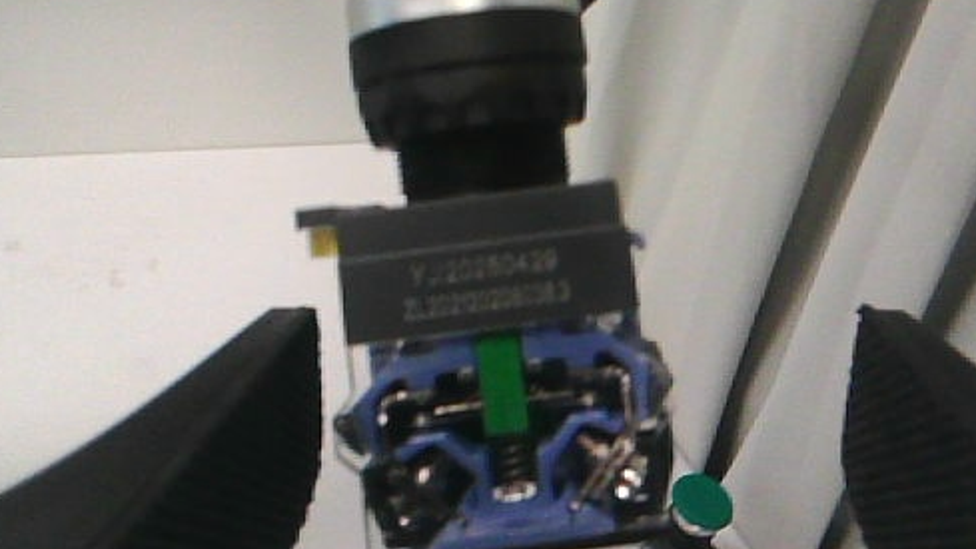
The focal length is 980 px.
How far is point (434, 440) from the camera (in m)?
0.102
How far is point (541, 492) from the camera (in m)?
0.102
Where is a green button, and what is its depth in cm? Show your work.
Location: (701, 500)
Edge pixels: (702, 474), (702, 528)
Size in the image = 528 - 474 = 54 px
Physical size ≈ 3.2 cm
Distance from the camera = focal length · physical size / size in the image = 980 · 3.2 / 54 = 58.1 cm
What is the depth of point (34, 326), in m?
0.661
